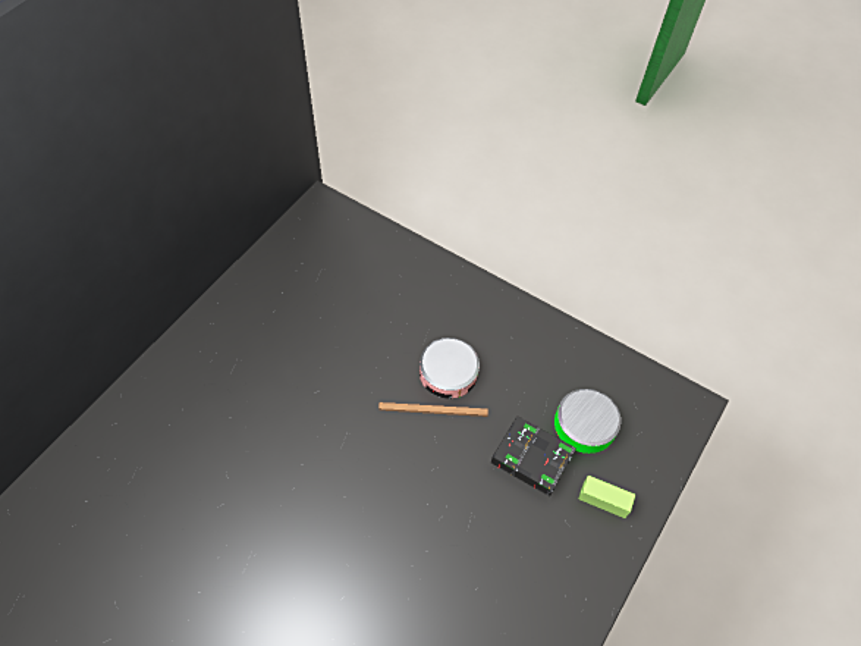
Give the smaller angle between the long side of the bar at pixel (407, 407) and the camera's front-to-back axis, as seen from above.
90 degrees

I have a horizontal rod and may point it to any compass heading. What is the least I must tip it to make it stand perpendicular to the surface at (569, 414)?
89 degrees

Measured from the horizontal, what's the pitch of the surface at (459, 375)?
1 degree

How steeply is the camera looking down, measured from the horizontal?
58 degrees

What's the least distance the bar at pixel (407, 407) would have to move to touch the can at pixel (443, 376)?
1.3 cm

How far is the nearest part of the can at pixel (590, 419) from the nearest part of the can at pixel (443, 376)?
12.0 cm

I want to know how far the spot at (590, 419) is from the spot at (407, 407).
25.1 cm

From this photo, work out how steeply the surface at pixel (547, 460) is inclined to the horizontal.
0 degrees

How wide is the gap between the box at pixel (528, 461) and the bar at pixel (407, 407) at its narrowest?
3.7 cm

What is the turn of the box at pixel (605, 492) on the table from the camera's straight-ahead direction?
70 degrees

